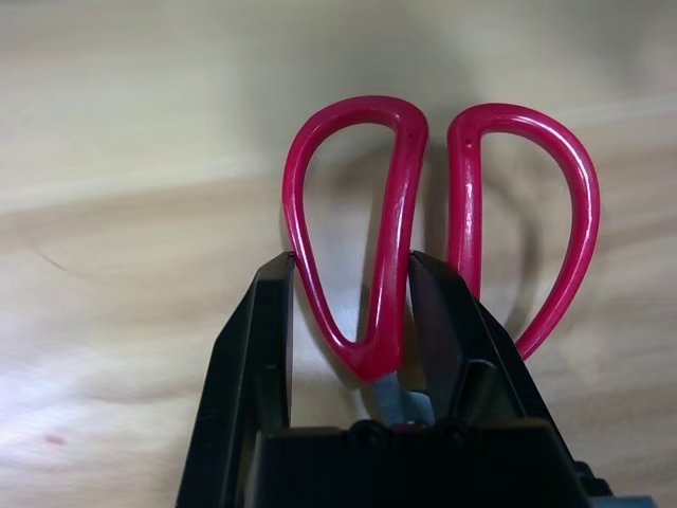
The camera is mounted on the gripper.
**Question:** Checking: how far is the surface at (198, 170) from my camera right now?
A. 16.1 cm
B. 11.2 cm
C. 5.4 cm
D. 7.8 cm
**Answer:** A

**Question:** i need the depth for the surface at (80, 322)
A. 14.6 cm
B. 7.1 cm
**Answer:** A

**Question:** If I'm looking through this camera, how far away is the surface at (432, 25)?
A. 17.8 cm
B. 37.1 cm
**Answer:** A

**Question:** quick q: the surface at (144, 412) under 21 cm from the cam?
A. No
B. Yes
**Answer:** B

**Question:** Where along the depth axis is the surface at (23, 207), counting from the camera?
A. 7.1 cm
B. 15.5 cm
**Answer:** B

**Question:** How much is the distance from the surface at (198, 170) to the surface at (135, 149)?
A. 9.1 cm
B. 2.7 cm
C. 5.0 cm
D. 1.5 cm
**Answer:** B

